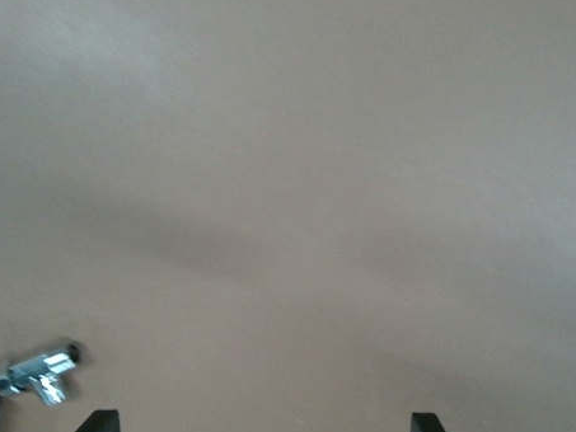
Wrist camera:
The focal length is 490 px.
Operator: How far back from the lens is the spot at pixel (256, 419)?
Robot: It's about 0.355 m away.
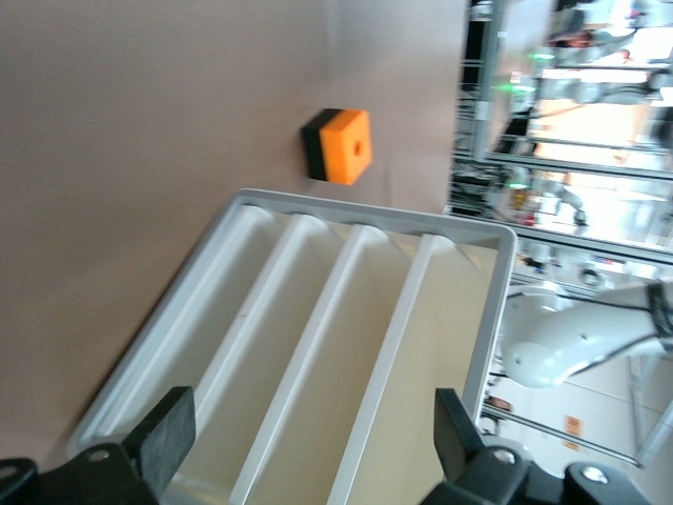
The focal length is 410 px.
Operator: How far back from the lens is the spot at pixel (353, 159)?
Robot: It's about 0.543 m away.
